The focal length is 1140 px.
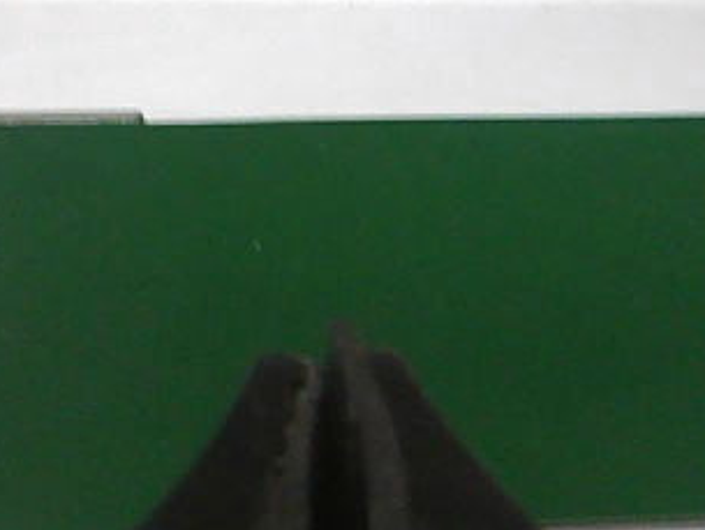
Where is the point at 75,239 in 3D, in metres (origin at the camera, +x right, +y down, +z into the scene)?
(-0.086, -0.008, 0.352)

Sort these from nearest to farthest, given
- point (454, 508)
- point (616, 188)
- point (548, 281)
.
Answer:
point (454, 508)
point (548, 281)
point (616, 188)

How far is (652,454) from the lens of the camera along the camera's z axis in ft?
1.062

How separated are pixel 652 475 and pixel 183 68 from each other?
0.932 feet

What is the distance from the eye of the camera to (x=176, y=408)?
1.046 ft

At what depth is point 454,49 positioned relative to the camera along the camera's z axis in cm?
53.0

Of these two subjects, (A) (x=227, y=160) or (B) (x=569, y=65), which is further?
(B) (x=569, y=65)

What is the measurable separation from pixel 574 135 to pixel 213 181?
12.8 centimetres

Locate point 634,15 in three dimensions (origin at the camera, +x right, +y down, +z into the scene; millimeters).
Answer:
(138, -123, 556)

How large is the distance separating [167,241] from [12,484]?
0.090m

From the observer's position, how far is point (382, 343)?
0.339 metres

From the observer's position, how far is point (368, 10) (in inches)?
21.34

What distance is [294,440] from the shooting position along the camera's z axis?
3.66 inches

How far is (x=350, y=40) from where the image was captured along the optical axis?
52.7cm

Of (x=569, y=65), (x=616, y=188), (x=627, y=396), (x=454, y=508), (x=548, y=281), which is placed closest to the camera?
(x=454, y=508)

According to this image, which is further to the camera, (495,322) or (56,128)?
(56,128)

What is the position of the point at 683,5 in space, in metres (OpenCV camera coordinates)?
(0.164, -0.128, 0.563)

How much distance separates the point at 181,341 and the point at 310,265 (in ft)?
0.158

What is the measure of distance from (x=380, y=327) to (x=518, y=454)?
0.055 meters

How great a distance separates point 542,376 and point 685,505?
0.051 metres

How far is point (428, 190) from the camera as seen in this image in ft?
1.243

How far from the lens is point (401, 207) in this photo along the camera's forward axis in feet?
1.225
